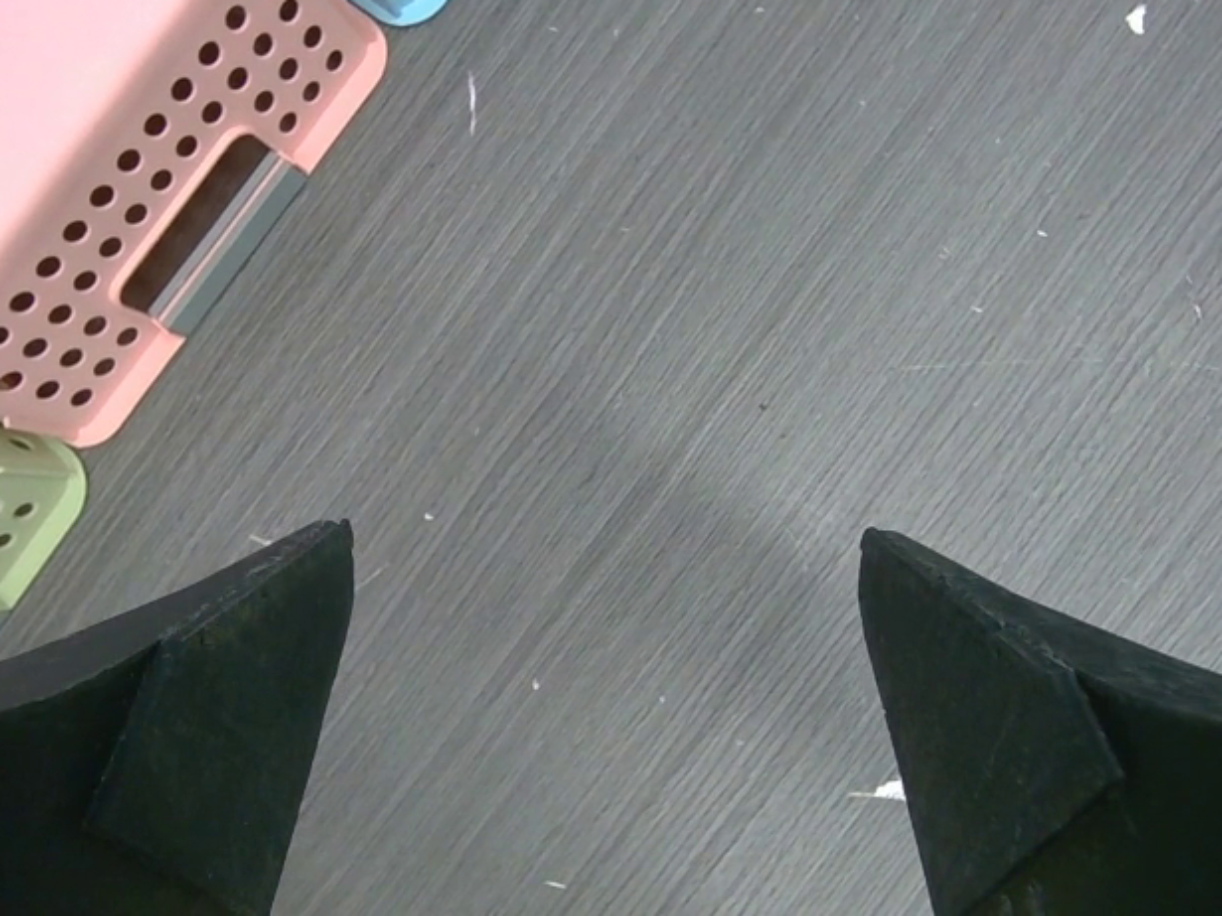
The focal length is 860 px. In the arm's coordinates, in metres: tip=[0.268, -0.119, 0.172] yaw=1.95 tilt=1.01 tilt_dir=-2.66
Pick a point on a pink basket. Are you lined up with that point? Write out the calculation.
Pink basket: pixel (24, 112)
Going straight down, the gripper lands at: (684, 553)
Gap right in the image ≈ -0.194 m
Gap up in the image ≈ 0.137 m
Image right, in the arm's axes = (cos(yaw), sin(yaw)) = (cos(1.95), sin(1.95)) = (-0.370, 0.929)
Image up, in the arm's axes = (-sin(yaw), cos(yaw)) = (-0.929, -0.370)
Move = gap right × image right + gap up × image up = -0.194 × (-0.370, 0.929) + 0.137 × (-0.929, -0.370) = (-0.055, -0.231) m
Goal = tip + move = (0.268, -0.119) + (-0.055, -0.231) = (0.213, -0.350) m
Length of the move = √((-0.055)² + (-0.231)²) = 0.237 m
Lined up (within 0.02 m)? 0.237 ≥ 0.02, so no
